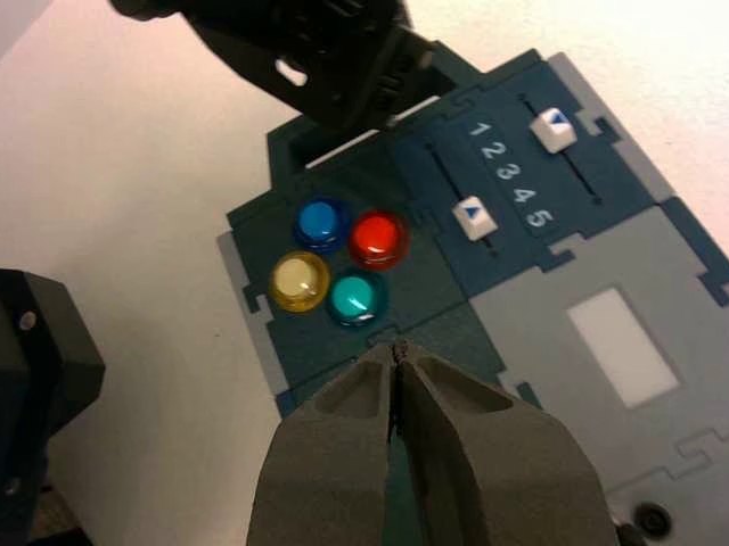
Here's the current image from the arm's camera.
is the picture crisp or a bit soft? a bit soft and grainy
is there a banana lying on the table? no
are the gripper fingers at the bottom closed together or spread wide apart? closed together
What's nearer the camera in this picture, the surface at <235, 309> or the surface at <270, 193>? the surface at <270, 193>
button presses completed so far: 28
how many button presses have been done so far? 28 presses
